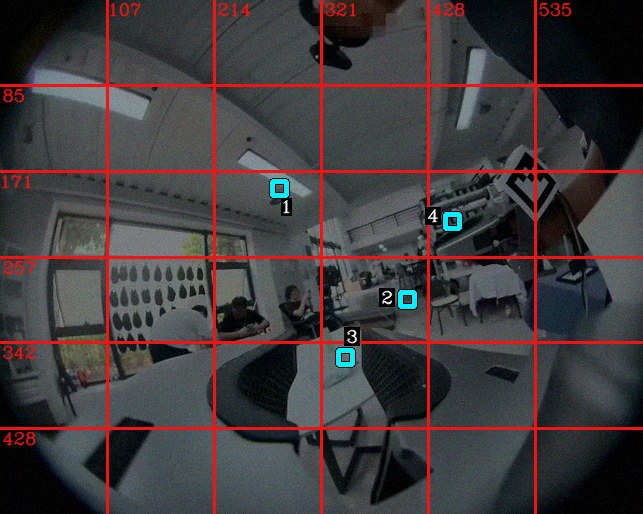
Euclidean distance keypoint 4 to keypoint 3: 2.8 m
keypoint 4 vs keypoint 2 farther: Keypoint 2
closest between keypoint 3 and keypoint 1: Keypoint 3
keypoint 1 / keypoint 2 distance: 3.3 m
